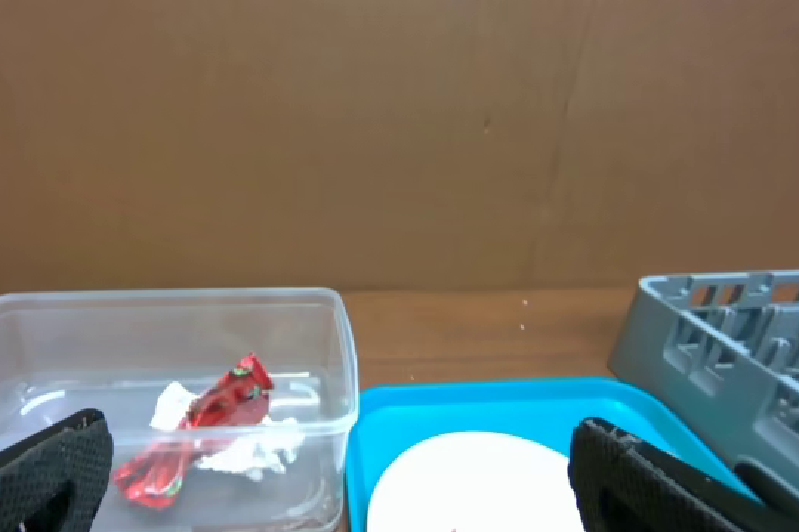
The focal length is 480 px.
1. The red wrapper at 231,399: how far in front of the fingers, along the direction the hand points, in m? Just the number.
0.219
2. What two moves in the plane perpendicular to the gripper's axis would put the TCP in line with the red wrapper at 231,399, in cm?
8.7 to the left and 18.5 down
